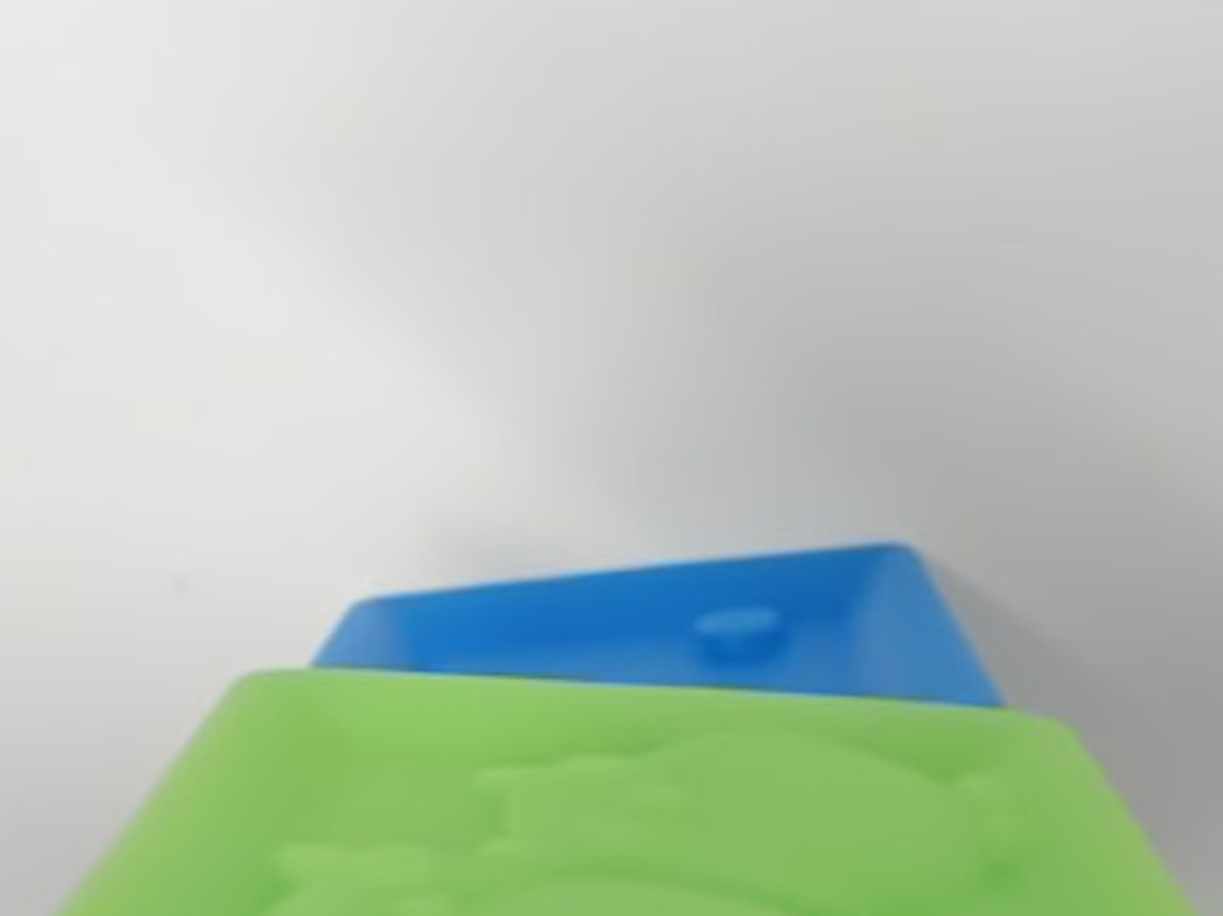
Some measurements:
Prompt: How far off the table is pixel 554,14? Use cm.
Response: 0.0 centimeters

